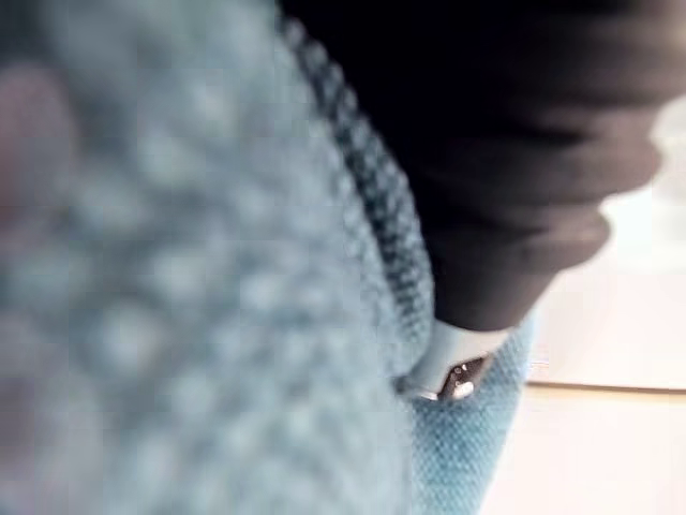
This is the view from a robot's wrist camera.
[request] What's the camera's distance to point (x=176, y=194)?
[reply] 7.8 cm
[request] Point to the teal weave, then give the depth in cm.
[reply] (x=193, y=321), 7.8 cm
